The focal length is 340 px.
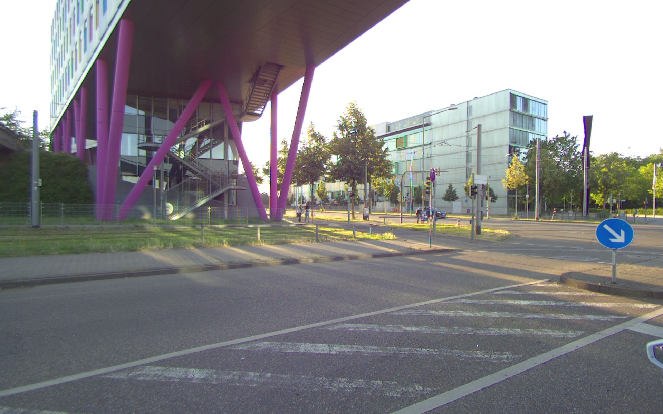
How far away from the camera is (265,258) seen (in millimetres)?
9810

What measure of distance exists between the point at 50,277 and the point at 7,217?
2035 cm

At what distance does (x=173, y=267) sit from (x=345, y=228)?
1409cm

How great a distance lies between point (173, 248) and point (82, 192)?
80.7 ft

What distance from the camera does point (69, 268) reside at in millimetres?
7859

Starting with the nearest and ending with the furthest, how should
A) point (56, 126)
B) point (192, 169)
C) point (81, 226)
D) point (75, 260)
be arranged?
1. point (75, 260)
2. point (81, 226)
3. point (192, 169)
4. point (56, 126)

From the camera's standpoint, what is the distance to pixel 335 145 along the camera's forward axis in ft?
122

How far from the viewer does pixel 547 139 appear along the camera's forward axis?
68962mm

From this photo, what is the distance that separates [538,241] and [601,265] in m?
8.62

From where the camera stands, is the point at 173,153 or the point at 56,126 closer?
the point at 173,153

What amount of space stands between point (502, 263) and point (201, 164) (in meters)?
28.5

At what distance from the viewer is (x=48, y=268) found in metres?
7.77

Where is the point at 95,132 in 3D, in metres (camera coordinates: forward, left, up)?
(25.54, 17.91, 5.53)

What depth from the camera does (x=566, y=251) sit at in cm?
1278

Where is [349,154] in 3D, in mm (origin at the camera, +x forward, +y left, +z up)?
(37152, -1678, 5821)

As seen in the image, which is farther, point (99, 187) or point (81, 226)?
point (99, 187)

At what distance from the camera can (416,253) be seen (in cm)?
1216

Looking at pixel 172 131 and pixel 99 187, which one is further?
pixel 172 131

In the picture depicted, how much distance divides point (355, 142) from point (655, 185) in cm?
7267

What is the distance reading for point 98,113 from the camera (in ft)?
83.7

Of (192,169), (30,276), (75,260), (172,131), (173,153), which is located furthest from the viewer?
(192,169)

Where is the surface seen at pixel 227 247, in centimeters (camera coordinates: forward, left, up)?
(1169, 368, -125)

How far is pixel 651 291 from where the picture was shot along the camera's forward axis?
6.18 m
